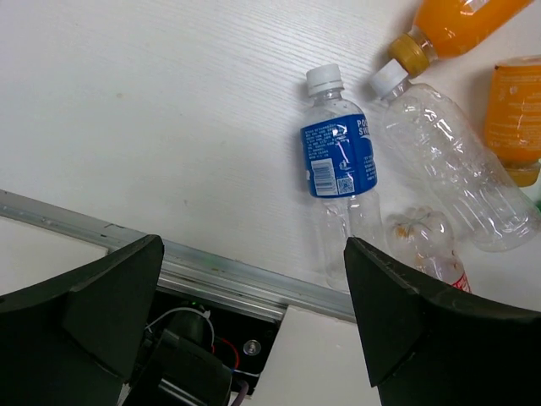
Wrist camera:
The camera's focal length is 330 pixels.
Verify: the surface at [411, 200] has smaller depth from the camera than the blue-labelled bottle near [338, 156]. No
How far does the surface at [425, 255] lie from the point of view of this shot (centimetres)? 31.9cm.
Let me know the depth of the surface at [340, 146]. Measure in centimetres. Depth: 27.9cm.
